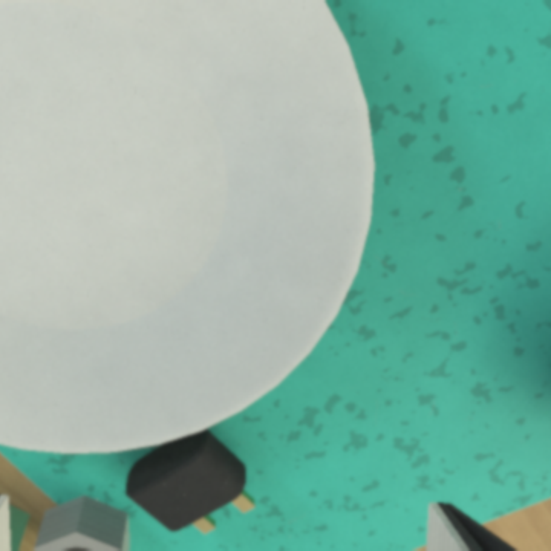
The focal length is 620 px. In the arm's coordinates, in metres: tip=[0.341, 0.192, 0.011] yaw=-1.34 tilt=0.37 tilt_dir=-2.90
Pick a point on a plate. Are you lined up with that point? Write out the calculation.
Plate: pixel (46, 201)
Going straight down, the gripper lands at: (216, 349)
Gap right in the picture ≈ -0.058 m
Gap up in the picture ≈ 0.054 m
Picture right, in the arm's axes = (cos(yaw), sin(yaw)) = (cos(-1.34), sin(-1.34)) = (0.229, -0.973)
Picture up, in the arm's axes = (-sin(yaw), cos(yaw)) = (0.973, 0.229)
Move = gap right · picture right + gap up · picture up = -0.058 · (0.229, -0.973) + 0.054 · (0.973, 0.229) = (0.039, 0.069) m
Target = tip + move = (0.341, 0.192) + (0.039, 0.069) = (0.380, 0.261) m
Length of the move = √(0.039² + 0.069²) = 0.079 m
Lined up (within 0.02 m)? 0.079 ≥ 0.02, so no
